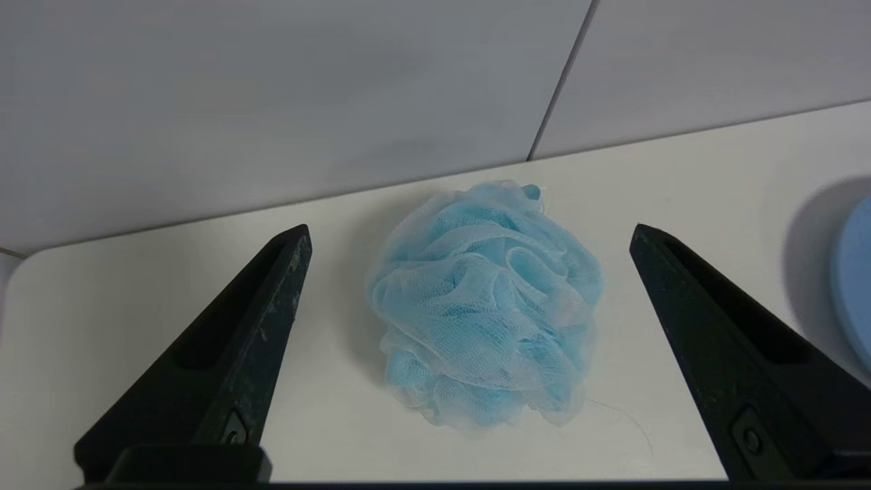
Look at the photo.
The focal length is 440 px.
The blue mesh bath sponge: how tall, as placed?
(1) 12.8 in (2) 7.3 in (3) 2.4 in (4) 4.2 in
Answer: 4
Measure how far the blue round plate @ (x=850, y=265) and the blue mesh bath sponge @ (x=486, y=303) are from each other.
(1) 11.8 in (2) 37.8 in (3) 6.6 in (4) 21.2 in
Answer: 1
